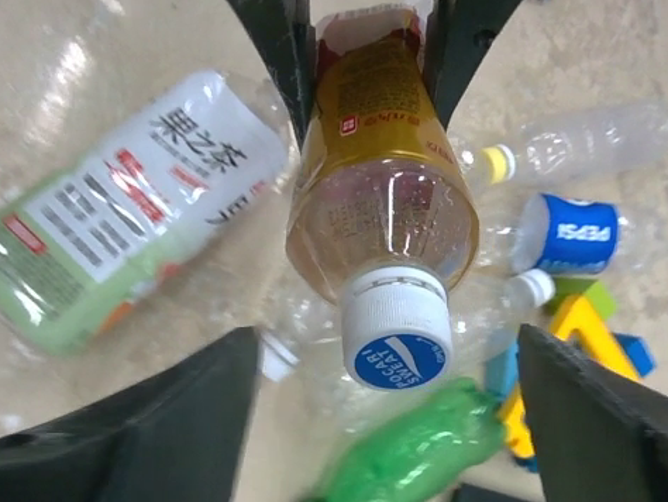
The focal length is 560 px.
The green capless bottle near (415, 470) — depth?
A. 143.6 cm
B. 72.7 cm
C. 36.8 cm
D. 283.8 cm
C. 36.8 cm
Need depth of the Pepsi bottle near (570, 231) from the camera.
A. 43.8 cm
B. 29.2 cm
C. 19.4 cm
A. 43.8 cm
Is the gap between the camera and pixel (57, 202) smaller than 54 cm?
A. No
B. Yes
B. Yes
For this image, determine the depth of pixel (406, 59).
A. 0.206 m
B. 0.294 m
A. 0.206 m
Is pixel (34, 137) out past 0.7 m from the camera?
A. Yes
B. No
B. No
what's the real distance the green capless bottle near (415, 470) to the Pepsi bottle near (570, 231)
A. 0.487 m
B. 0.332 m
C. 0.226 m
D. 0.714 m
C. 0.226 m
